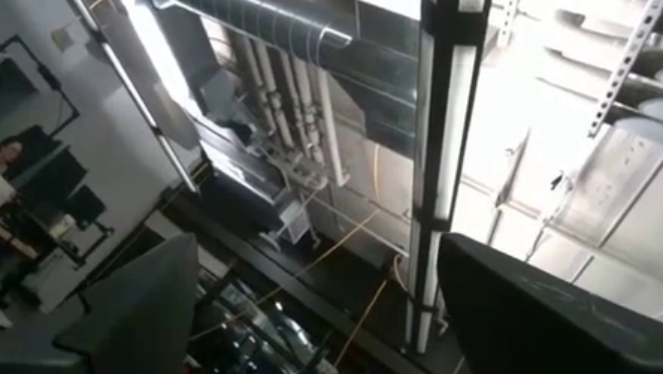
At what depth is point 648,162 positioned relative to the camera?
8.045ft

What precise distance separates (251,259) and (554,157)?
3.265 m

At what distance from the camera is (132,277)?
7.8 centimetres

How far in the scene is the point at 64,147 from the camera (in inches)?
151.10

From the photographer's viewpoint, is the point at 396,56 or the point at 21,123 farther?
the point at 21,123

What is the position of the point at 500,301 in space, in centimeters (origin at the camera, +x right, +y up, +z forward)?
(2.8, -1.9, 8.5)

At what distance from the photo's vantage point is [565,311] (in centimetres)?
7.3

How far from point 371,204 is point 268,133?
1.123 meters

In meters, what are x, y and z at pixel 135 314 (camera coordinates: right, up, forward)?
(-0.029, -0.019, 0.068)

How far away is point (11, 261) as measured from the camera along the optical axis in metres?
3.390

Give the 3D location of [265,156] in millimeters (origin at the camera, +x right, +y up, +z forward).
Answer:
(-628, 286, 4468)

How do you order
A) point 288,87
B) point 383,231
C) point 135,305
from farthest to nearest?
point 383,231 > point 288,87 > point 135,305

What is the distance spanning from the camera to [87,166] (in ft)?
13.232

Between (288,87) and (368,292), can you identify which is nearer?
(288,87)

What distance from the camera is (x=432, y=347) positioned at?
4.866m

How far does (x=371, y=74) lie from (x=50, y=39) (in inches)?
108.46

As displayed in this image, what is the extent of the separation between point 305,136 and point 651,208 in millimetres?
2348

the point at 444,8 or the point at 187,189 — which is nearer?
the point at 444,8

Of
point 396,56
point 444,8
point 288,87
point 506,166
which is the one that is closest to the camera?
point 444,8

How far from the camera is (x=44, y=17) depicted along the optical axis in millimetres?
3480

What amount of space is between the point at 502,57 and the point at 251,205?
3.588m

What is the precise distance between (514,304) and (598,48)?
6.318ft

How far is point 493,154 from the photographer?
3.014 meters
